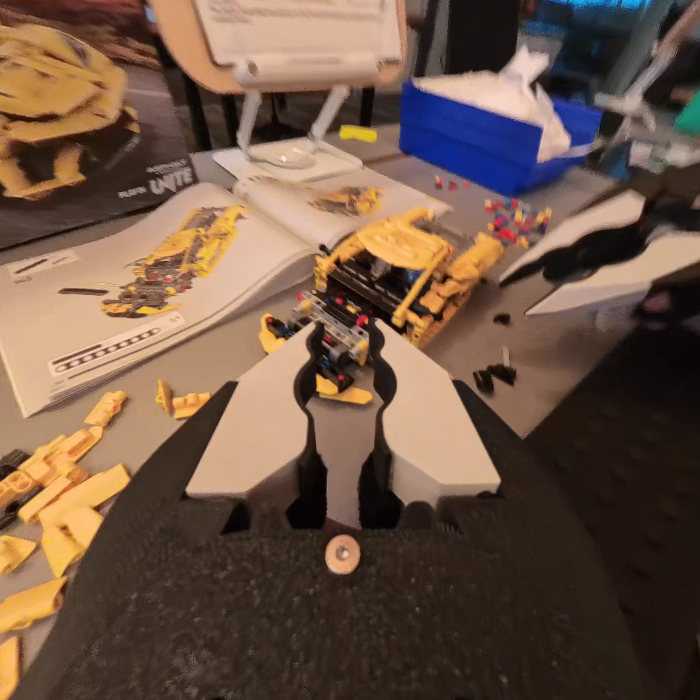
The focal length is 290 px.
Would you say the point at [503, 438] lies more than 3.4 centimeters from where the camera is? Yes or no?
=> Yes
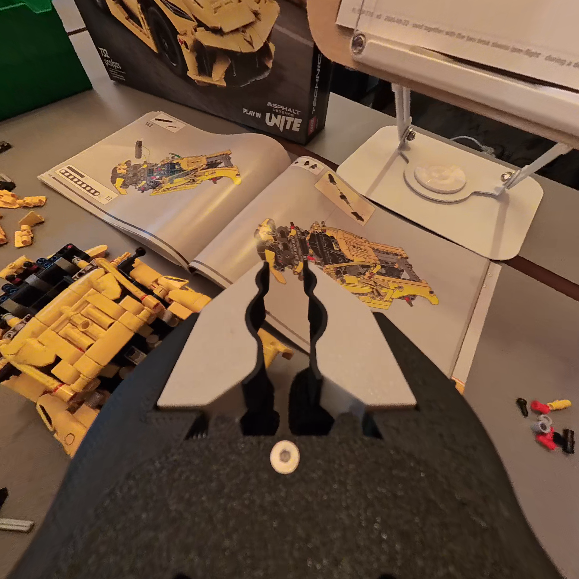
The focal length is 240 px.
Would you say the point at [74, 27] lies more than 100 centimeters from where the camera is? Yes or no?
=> No
